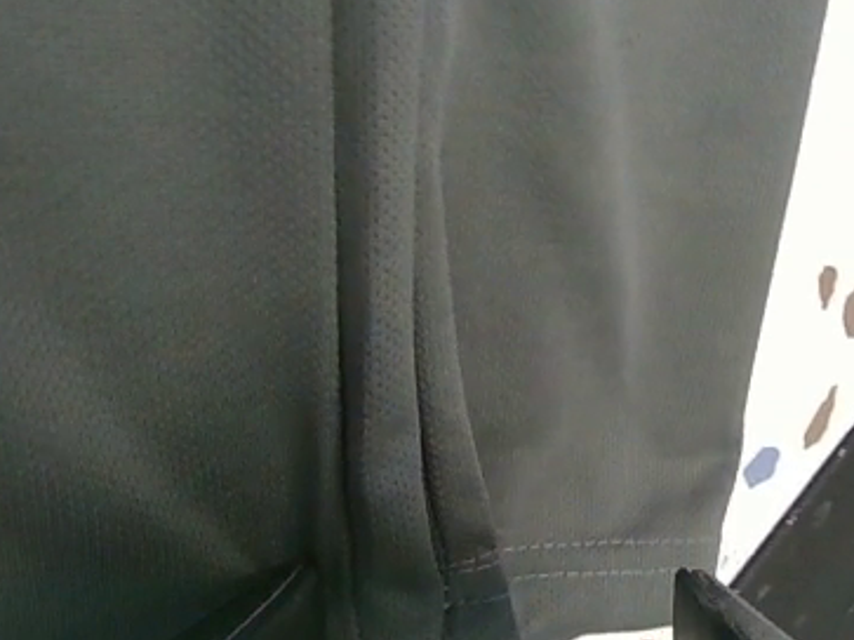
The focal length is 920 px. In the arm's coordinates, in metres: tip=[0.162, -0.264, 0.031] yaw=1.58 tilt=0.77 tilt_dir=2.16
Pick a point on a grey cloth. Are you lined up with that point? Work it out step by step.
Grey cloth: at (250, 217)
Going straight down, the gripper lands at: (410, 519)
Error right in the image ≈ -0.020 m
Error up in the image ≈ 0.056 m
Image right, in the arm's axes = (cos(yaw), sin(yaw)) = (cos(1.58), sin(1.58)) = (-0.009, 1.000)
Image up, in the arm's axes = (-sin(yaw), cos(yaw)) = (-1.000, -0.009)
Move = error right × image right + error up × image up = -0.020 × (-0.009, 1.000) + 0.056 × (-1.000, -0.009) = (-0.056, -0.021) m
Target = tip + move = (0.162, -0.264) + (-0.056, -0.021) = (0.106, -0.285) m
Length of the move = √((-0.056)² + (-0.021)²) = 0.060 m
Lined up (within 0.02 m)? 0.060 ≥ 0.02, so no
